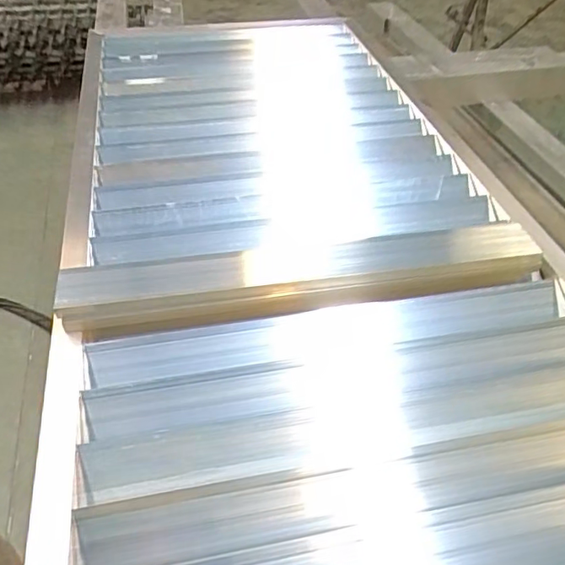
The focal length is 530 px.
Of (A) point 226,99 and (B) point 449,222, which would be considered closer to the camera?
(B) point 449,222

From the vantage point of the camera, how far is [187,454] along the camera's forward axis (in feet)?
2.003

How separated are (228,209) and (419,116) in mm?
550

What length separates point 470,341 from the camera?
0.748 meters

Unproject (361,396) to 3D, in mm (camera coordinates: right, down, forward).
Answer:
(100, 145, 674)

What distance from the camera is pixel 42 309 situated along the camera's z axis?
5.745 ft

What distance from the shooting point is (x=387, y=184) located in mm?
1007

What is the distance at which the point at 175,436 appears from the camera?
24.20 inches

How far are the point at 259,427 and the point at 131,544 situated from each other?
18.2 centimetres

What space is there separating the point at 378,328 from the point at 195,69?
0.853 meters

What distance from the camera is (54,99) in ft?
8.311

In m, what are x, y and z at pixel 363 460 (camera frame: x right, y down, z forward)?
(0.094, 0.205, 0.610)

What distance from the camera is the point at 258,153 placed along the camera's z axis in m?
1.071

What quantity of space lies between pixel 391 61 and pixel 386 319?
1695 mm

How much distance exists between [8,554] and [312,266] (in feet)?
1.676

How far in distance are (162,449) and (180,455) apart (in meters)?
0.023

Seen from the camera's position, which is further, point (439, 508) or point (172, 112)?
point (172, 112)

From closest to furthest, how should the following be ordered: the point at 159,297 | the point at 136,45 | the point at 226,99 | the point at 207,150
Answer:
the point at 159,297 < the point at 207,150 < the point at 226,99 < the point at 136,45

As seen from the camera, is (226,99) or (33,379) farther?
(33,379)

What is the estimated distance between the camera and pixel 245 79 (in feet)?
4.217

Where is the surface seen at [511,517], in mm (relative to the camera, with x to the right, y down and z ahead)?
(249, 255, 576)

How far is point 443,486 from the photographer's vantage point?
600 mm

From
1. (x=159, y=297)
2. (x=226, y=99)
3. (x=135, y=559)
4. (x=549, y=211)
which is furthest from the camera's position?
(x=549, y=211)
